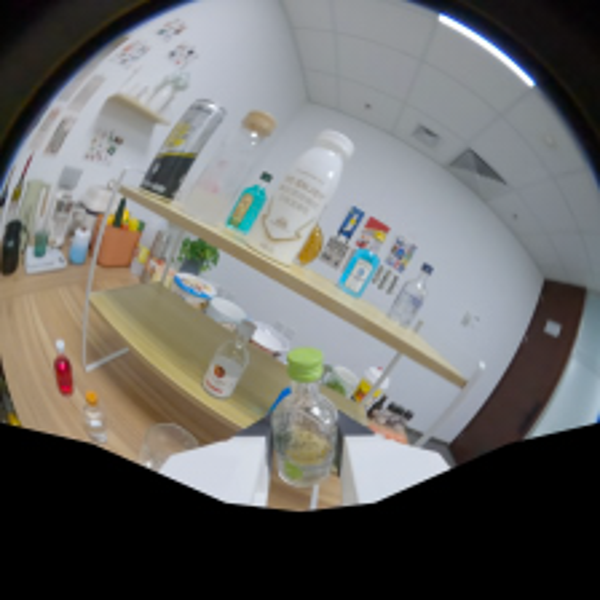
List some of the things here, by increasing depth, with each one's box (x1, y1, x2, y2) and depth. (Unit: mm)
white plastic bottle: [246, 131, 354, 265]; 197 mm
clear drinking glass: [139, 423, 198, 471]; 199 mm
clear bottle with cork: [182, 110, 276, 225]; 213 mm
clear glass liquor bottle: [204, 321, 254, 399]; 232 mm
blue liquid bottle: [338, 230, 386, 297]; 296 mm
clear glass liquor bottle: [388, 262, 434, 327]; 297 mm
teal liquid bottle: [225, 171, 273, 236]; 312 mm
green potted plant: [179, 238, 220, 276]; 1386 mm

